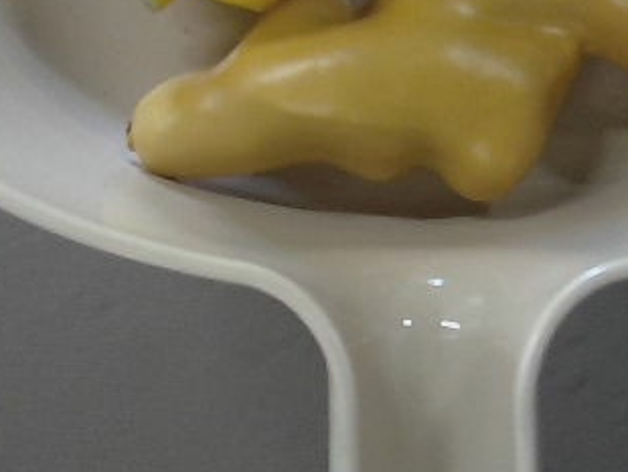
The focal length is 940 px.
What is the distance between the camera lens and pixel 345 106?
164mm

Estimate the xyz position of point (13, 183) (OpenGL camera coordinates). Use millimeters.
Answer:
(-44, 8, -141)

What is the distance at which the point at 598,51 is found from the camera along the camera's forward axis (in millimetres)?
166

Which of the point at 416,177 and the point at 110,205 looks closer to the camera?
the point at 110,205

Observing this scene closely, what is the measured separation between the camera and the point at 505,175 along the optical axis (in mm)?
165

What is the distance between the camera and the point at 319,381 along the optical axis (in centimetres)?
27.7

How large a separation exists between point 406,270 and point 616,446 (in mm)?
168

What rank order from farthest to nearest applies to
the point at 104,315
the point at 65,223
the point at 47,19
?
the point at 104,315 → the point at 47,19 → the point at 65,223

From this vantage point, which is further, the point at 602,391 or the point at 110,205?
the point at 602,391

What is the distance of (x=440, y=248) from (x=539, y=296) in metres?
0.028

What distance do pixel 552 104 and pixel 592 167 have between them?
24mm

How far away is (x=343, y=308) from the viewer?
0.443 feet

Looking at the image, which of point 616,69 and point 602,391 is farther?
point 602,391

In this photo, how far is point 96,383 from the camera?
27.2 centimetres

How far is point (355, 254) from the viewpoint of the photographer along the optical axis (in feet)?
0.492

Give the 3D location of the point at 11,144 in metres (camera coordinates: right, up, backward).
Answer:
(-0.049, 0.015, -0.156)

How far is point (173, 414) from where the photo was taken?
0.272 m

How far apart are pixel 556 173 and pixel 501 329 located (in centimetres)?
6.3

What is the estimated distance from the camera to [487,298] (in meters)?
0.135

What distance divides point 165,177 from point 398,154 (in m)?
0.044

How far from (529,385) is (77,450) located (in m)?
0.177

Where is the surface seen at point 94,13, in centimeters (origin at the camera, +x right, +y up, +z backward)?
(-4.4, 4.5, -19.1)

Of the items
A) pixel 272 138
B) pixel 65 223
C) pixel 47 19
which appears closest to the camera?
pixel 65 223
